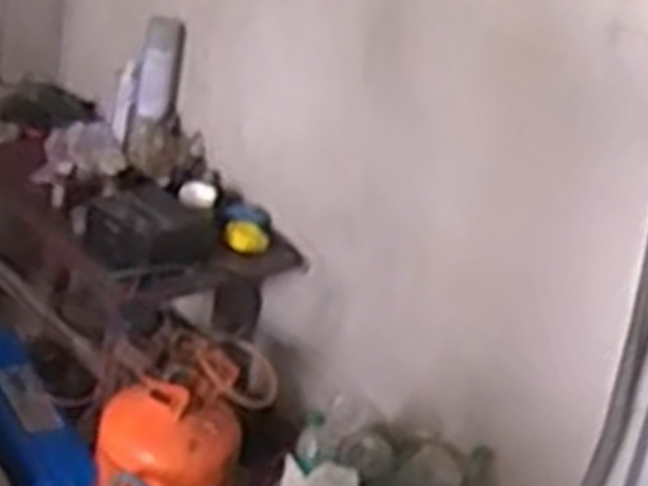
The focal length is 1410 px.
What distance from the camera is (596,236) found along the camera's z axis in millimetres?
2201

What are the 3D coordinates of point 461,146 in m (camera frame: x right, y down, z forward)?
(0.222, -0.159, 2.347)

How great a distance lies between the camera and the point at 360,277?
2.552 meters

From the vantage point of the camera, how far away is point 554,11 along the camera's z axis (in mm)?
2166

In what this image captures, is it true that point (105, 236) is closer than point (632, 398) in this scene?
No

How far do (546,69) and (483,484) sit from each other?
67.5cm

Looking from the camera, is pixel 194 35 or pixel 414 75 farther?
pixel 194 35

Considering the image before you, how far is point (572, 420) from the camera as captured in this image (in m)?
2.303

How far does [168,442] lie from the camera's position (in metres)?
2.244

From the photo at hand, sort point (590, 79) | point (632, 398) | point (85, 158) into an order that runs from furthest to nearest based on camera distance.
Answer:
point (85, 158) → point (590, 79) → point (632, 398)

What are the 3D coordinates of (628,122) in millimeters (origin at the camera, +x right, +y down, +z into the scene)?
(443, -180, 2136)

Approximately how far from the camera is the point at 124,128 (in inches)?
112.89

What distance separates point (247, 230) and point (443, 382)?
0.443m

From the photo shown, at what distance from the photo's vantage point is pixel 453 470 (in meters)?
2.201

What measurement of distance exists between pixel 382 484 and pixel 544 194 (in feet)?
1.681

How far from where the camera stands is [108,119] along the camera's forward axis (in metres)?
2.942

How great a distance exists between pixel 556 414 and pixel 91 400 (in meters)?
0.755

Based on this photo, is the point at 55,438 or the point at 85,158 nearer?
the point at 55,438

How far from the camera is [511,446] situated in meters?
2.376

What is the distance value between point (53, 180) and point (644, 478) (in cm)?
131.7

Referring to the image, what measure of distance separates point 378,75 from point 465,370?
0.517 metres

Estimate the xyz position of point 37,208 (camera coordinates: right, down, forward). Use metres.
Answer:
(-0.597, -0.070, 2.901)

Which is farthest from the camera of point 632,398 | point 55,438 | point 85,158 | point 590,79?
point 85,158
